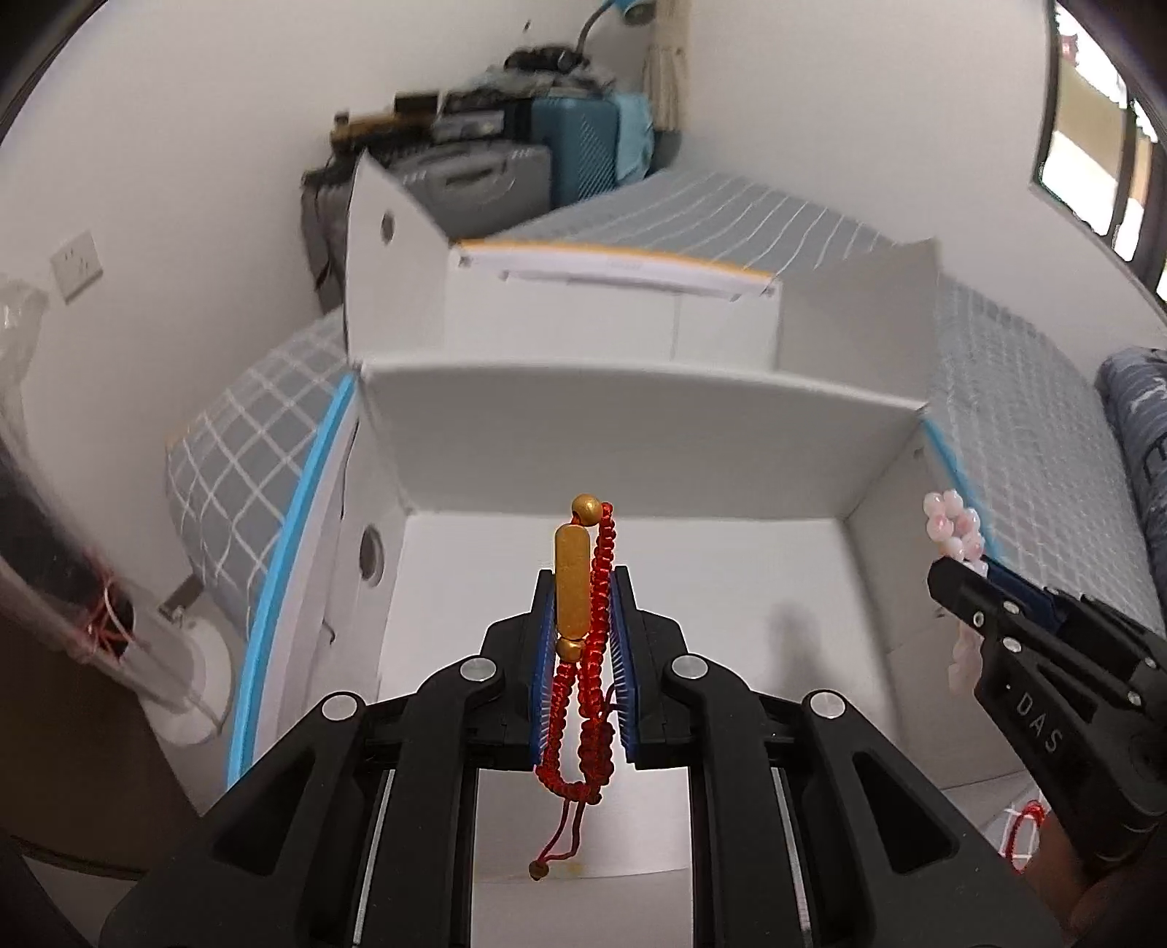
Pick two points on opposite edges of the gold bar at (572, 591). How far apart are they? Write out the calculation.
Actual span ≈ 2.7 cm
Edges: (572, 523), (572, 640)
Apparent span = 640 − 523 = 117 px
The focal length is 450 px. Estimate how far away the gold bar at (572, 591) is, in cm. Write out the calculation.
Depth = focal length × actual span ÷ apparent span = 450 × 2.7 ÷ 117 = 10.4 cm
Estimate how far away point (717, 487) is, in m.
0.271
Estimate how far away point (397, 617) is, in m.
0.235
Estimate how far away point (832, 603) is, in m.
0.261
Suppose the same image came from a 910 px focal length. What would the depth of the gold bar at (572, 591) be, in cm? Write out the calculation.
Depth = focal length × actual span ÷ apparent span = 910 × 2.7 ÷ 117 = 21.0 cm
